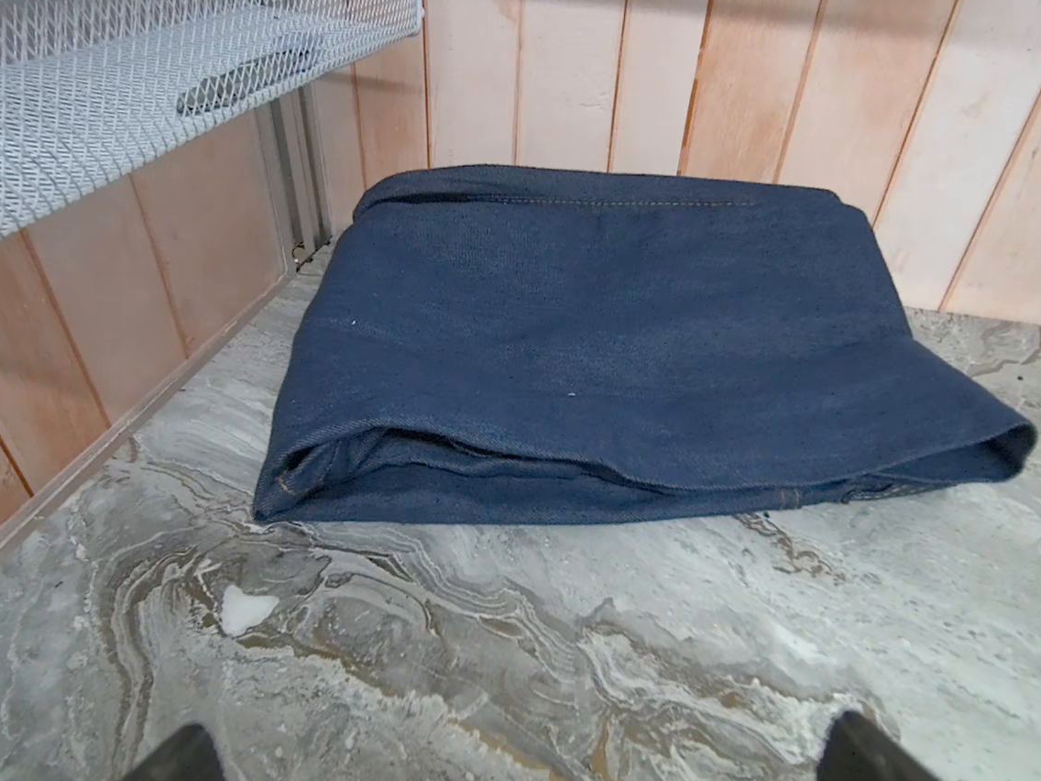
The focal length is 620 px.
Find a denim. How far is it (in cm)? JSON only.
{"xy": [576, 345], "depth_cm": 30.8}
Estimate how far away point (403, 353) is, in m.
0.274
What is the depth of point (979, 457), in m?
0.273
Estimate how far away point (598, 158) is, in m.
0.426
